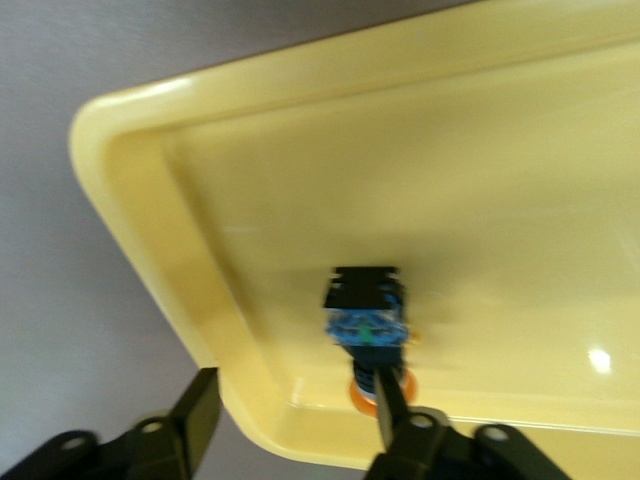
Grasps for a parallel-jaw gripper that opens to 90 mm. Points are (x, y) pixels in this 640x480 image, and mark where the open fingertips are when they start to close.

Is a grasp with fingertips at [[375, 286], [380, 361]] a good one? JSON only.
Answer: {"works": false, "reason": "too_narrow"}

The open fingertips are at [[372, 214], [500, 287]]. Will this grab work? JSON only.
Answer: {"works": false, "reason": "misses"}

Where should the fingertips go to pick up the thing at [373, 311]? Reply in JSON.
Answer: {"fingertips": [[313, 297], [422, 353]]}

